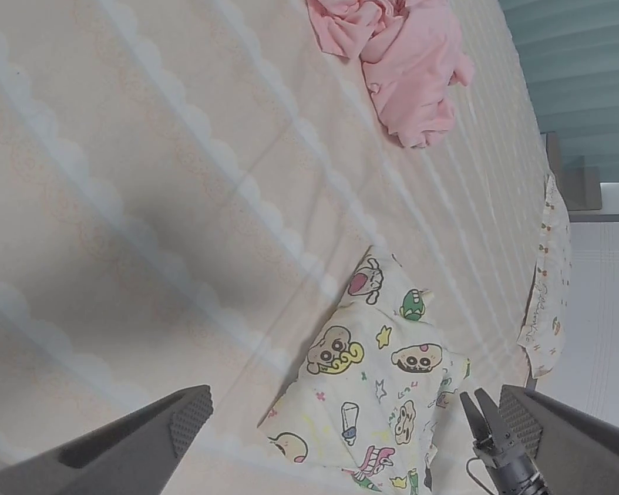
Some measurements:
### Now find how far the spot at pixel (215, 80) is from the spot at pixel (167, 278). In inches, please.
Roughly 5.6 inches.

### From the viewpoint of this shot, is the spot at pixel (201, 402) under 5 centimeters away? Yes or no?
No

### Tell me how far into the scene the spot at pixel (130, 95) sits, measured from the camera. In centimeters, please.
About 16.8 centimeters from the camera.

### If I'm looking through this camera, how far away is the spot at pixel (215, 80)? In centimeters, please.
Estimated at 20.4 centimeters.

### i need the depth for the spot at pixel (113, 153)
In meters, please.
It's roughly 0.165 meters from the lens.

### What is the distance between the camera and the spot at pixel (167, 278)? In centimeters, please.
About 18.8 centimeters.

